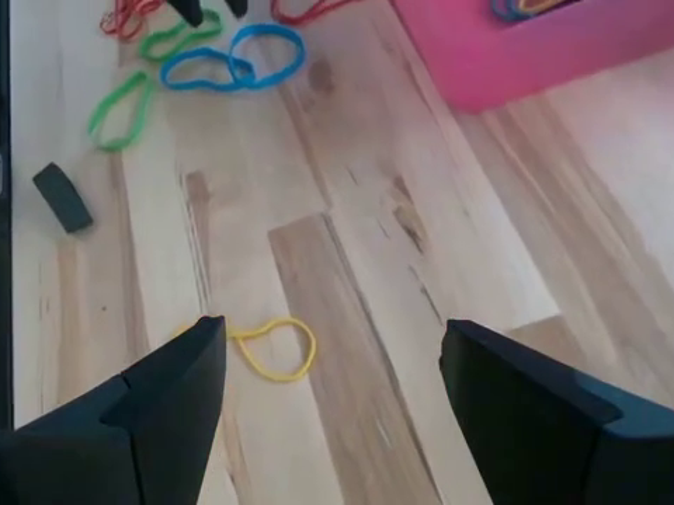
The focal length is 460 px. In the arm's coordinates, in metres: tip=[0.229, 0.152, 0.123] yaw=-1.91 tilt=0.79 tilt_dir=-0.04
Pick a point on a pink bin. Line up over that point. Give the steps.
Pink bin: at (494, 61)
Where the gripper would land: (394, 388)
Error right in the picture ≈ 0.077 m
Error up in the picture ≈ 0.194 m
Picture right, in the arm's axes = (cos(yaw), sin(yaw)) = (cos(-1.91), sin(-1.91)) = (-0.333, -0.943)
Picture up, in the arm's axes = (-sin(yaw), cos(yaw)) = (0.943, -0.333)
Move = error right × picture right + error up × picture up = 0.077 × (-0.333, -0.943) + 0.194 × (0.943, -0.333) = (0.157, -0.137) m
Goal = tip + move = (0.229, 0.152) + (0.157, -0.137) = (0.386, 0.015) m
Length of the move = √(0.157² + (-0.137)²) = 0.208 m
Lined up already (within 0.02 m)? 0.208 ≥ 0.02, so no
